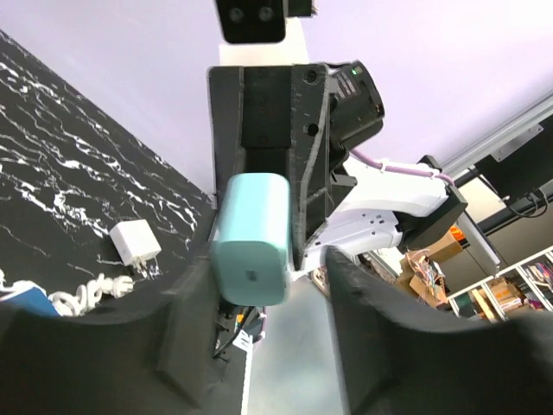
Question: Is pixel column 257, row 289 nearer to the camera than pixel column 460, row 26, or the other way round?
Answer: pixel column 257, row 289

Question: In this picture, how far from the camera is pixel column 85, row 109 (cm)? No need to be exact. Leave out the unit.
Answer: 62

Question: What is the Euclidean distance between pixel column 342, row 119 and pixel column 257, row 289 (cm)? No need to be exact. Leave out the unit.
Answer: 20

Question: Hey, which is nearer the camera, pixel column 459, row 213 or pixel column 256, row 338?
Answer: pixel column 459, row 213

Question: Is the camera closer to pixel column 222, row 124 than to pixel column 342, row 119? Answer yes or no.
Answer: Yes.

